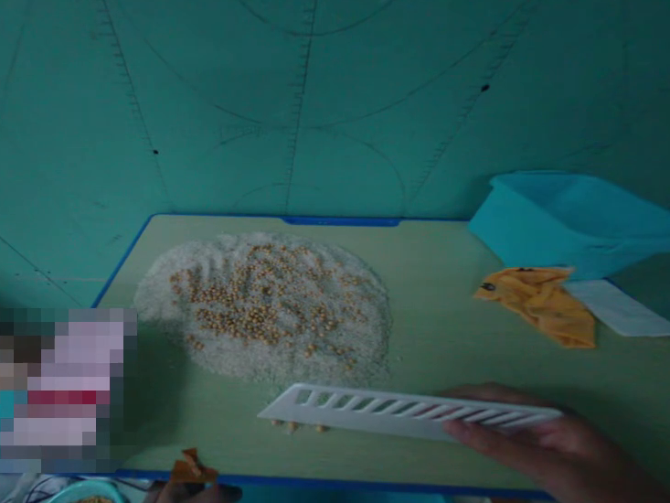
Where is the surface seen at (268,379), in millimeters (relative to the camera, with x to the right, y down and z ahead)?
(-59, 159, 245)

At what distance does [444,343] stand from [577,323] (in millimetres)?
144

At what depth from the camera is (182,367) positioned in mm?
232

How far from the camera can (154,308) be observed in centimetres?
27.5

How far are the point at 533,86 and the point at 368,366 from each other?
1.439 feet

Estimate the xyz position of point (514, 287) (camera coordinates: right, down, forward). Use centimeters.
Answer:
(20.7, 6.3, 41.8)

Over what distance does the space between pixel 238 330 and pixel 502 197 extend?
0.418 metres

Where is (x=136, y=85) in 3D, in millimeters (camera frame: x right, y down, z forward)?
(-230, -260, 324)

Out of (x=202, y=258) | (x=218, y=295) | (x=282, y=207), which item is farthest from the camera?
(x=282, y=207)

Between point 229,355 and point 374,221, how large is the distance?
1.225 ft

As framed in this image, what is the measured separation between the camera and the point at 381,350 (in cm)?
29.9

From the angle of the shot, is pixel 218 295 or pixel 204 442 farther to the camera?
pixel 218 295

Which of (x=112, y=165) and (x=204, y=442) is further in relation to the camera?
(x=112, y=165)

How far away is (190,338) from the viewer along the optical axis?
0.253m

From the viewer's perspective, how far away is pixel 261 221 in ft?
1.580

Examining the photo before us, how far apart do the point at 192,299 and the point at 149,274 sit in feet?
0.273

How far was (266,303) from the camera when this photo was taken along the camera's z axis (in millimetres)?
311

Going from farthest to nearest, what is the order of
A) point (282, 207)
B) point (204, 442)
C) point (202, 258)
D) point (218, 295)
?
point (282, 207) > point (202, 258) > point (218, 295) > point (204, 442)

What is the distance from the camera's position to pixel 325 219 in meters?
0.509

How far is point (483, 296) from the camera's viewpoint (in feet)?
1.306

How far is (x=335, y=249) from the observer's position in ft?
1.401

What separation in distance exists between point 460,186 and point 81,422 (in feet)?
1.938
